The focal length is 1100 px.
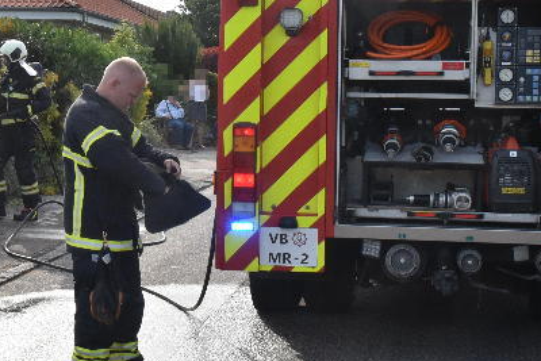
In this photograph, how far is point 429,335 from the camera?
22.8ft

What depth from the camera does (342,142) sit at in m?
6.50

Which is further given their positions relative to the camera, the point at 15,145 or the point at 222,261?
the point at 15,145

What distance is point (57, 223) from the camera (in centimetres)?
1202

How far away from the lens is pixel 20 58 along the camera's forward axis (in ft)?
38.7

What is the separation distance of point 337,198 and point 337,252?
43 cm

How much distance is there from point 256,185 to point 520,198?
1.52 metres

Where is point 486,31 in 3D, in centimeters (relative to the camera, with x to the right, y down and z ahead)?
(126, -87, 651)

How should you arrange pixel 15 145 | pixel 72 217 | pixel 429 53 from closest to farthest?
pixel 72 217 → pixel 429 53 → pixel 15 145

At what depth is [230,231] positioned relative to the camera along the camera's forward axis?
6.34m

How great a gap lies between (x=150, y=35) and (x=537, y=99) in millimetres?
25854

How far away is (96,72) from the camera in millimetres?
17066

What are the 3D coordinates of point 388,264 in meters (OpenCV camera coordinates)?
(0.67, 0.48, 6.36)

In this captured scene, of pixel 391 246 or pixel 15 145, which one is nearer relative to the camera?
pixel 391 246

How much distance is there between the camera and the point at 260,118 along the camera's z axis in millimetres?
6366

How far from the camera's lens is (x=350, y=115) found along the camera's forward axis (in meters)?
6.69

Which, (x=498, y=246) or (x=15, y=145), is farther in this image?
(x=15, y=145)

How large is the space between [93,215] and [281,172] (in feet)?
4.20

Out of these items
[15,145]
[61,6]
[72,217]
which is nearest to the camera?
[72,217]

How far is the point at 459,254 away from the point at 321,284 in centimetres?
112

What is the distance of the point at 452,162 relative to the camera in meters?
6.63

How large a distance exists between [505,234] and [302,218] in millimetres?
1126

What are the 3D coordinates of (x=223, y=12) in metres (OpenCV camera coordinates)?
(-0.27, -0.97, 6.30)
